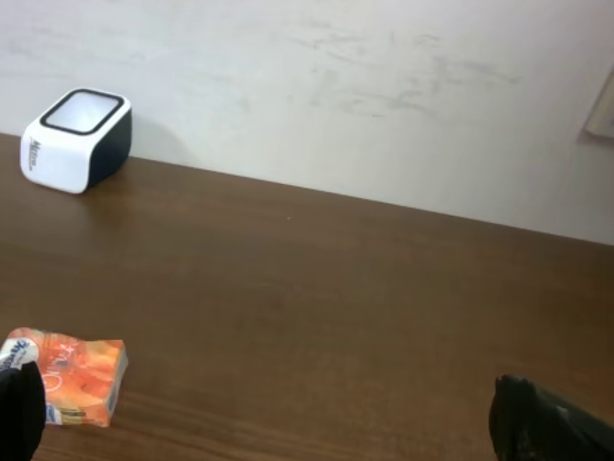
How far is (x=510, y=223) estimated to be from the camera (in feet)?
2.150

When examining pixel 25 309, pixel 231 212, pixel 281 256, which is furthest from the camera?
pixel 231 212

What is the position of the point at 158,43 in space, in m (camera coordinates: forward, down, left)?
(0.549, -0.234, 0.187)

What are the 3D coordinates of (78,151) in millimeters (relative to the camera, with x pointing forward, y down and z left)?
(471, -87, 251)

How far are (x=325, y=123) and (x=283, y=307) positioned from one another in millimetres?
289

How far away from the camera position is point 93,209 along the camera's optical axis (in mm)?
474

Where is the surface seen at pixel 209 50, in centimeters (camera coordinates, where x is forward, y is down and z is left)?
(55.2, -22.4, 12.2)

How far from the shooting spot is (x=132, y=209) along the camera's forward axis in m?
0.491

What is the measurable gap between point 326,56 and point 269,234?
232 mm

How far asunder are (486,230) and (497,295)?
16.2cm

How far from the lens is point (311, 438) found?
0.287 m

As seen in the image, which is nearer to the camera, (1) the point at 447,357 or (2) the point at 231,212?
(1) the point at 447,357

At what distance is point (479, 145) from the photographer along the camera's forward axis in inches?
23.79

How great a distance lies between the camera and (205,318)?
361 millimetres

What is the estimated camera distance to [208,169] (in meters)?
0.624

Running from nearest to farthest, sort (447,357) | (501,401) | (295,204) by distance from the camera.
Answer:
(501,401) → (447,357) → (295,204)

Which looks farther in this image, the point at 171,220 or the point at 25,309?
the point at 171,220

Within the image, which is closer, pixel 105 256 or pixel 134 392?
pixel 134 392

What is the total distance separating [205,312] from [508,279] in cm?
33.9

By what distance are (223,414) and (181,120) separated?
0.423 metres

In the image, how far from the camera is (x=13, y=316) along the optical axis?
31.7 cm

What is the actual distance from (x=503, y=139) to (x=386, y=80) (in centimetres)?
16.9

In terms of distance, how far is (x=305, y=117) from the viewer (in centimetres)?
59.1
